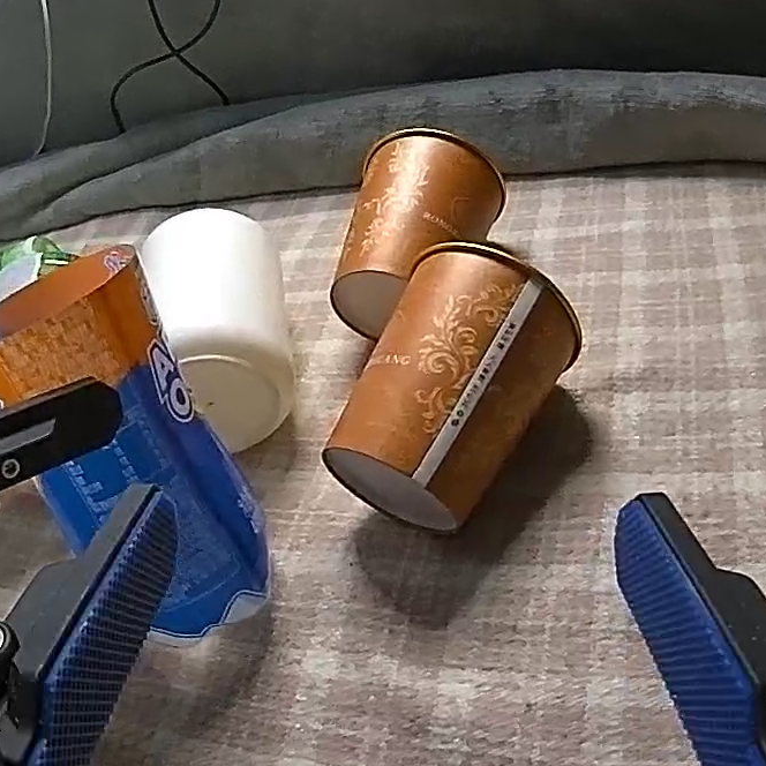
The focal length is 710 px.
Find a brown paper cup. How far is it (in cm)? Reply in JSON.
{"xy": [478, 342], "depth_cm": 22.9}
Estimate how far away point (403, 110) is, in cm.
41.1
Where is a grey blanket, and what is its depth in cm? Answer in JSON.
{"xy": [568, 118], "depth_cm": 37.6}
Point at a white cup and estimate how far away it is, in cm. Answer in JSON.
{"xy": [209, 264], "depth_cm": 29.4}
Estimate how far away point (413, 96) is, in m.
0.41
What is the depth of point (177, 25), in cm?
44.4
